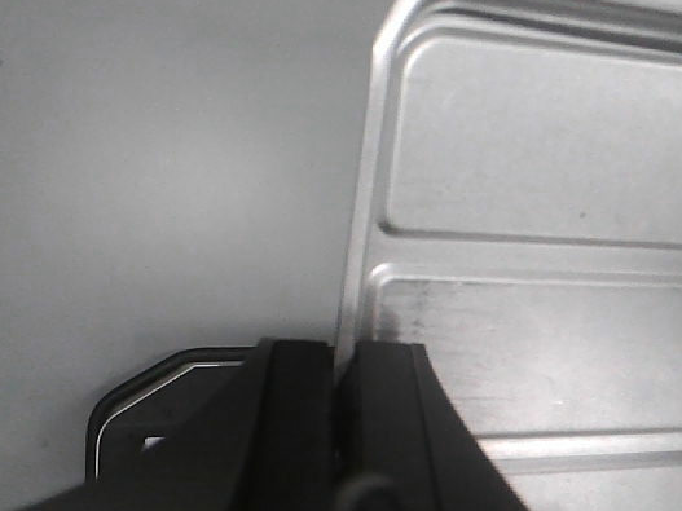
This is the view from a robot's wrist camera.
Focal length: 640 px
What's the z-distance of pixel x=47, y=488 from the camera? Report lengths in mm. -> 1095 mm, roughly.
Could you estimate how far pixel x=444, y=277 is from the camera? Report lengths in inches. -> Pixel x=444, y=277 sits about 5.7 in away.
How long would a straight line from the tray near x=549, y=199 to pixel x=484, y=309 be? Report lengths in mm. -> That's roughly 29 mm.
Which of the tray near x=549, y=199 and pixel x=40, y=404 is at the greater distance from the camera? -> It would be pixel x=40, y=404.
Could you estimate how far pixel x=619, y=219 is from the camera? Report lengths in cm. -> About 15.3 cm from the camera.
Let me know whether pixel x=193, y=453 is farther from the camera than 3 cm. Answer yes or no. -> yes
